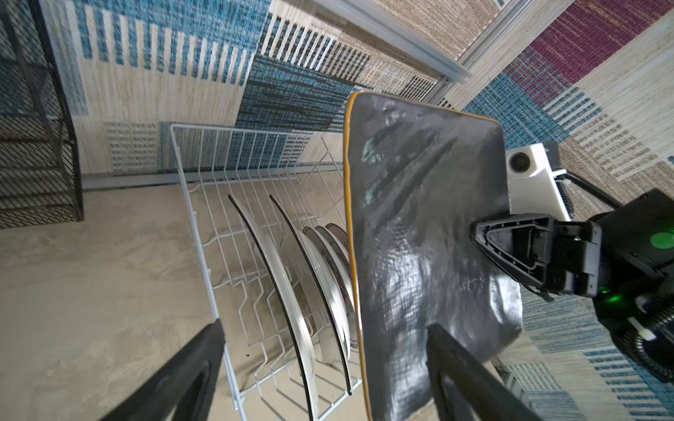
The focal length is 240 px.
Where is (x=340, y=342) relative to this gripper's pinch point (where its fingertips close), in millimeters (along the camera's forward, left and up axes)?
(134, -17, -75)

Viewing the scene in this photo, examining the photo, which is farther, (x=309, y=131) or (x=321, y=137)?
(x=321, y=137)

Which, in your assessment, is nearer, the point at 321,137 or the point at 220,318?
the point at 220,318

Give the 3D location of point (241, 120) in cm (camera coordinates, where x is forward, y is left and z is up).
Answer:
(47.8, 16.6, 15.8)

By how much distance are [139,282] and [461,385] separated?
1.390 feet

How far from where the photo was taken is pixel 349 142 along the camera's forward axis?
0.146 m

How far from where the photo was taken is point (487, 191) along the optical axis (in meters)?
0.234

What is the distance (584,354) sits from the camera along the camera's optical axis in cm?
55.6

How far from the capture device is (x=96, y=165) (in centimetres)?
40.0

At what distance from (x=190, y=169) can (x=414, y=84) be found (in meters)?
0.611

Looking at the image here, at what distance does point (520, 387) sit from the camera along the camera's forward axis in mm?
660

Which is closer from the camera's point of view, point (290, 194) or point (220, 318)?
point (220, 318)

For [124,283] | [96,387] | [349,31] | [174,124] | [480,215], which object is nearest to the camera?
[480,215]

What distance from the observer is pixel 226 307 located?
393 millimetres

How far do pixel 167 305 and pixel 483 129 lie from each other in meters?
0.460

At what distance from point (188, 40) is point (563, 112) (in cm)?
75.7

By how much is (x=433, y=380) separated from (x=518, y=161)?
0.270 m

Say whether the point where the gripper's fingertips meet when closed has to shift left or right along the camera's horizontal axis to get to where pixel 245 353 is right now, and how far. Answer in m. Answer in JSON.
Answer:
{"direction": "left", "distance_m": 0.123}

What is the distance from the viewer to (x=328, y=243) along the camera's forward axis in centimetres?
34.7

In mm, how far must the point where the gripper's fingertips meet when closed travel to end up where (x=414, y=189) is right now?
126

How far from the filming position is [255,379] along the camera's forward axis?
1.170 ft

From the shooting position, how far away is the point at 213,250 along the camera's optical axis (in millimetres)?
431

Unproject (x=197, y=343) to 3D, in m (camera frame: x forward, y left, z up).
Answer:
(0.074, 0.040, -0.041)

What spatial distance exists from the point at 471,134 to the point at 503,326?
17.4 centimetres

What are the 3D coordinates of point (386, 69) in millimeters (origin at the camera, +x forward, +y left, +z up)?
(557, -148, 296)

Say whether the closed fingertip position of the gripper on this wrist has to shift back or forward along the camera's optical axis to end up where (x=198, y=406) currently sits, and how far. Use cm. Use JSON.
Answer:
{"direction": "back", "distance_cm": 1.8}

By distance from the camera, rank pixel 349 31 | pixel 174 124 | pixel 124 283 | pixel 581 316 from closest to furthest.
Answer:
pixel 124 283, pixel 174 124, pixel 349 31, pixel 581 316
